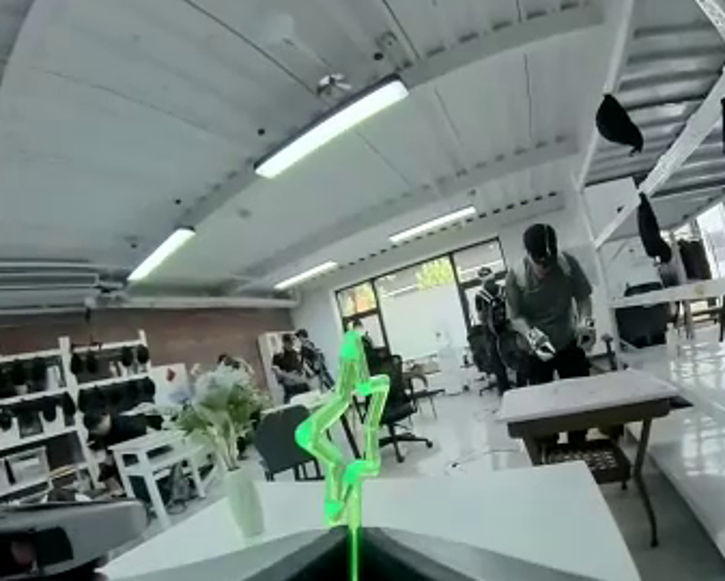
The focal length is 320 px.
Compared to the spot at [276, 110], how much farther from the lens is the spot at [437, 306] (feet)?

9.8

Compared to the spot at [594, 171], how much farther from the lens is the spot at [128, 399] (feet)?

6.1

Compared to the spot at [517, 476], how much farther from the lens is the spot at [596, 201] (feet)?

17.4

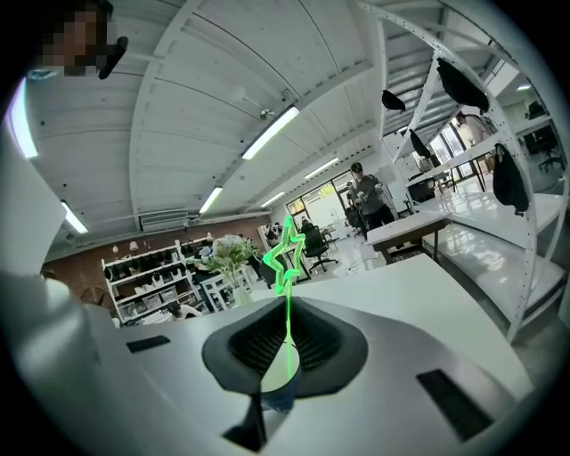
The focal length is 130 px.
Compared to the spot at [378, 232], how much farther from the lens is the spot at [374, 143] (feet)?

11.6

